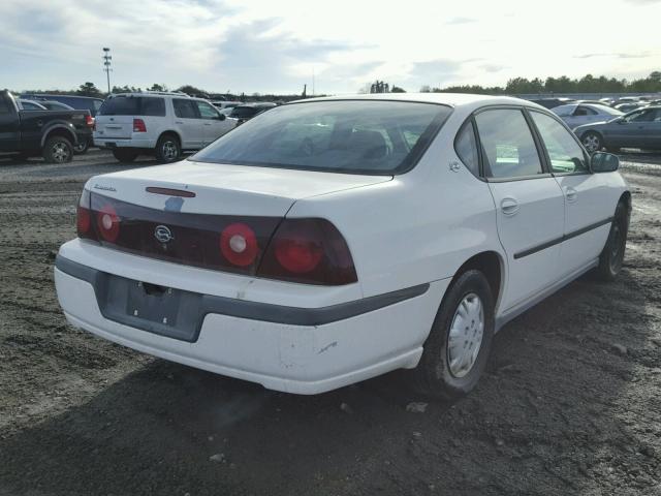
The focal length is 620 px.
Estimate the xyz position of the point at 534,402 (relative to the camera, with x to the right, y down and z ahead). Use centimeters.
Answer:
(103, 78, 314)

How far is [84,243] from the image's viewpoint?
9.87 feet

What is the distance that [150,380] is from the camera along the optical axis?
3340 millimetres

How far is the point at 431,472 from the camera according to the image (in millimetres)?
2525

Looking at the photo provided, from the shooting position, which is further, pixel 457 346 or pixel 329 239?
pixel 457 346

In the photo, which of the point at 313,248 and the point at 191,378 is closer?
the point at 313,248

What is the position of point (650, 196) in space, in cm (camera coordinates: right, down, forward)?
(537, -86, 1041)

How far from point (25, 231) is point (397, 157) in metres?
5.58

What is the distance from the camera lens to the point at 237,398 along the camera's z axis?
3.15m

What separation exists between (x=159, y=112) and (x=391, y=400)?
13.7 metres

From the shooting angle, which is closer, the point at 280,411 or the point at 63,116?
the point at 280,411

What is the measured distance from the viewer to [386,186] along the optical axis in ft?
8.70

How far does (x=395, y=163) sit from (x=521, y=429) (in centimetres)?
137

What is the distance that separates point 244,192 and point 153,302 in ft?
2.05

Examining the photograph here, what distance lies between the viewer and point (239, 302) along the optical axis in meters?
2.36

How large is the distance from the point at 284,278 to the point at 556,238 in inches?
84.7

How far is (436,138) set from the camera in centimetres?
305

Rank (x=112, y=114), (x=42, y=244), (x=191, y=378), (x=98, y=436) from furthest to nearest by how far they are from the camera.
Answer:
(x=112, y=114)
(x=42, y=244)
(x=191, y=378)
(x=98, y=436)

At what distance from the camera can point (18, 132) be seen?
47.4ft

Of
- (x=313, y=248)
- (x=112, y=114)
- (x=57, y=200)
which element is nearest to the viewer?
(x=313, y=248)

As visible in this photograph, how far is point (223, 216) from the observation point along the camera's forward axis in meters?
2.46

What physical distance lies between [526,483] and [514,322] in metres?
1.97

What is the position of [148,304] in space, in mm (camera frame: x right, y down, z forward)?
(-777, 240, 2641)
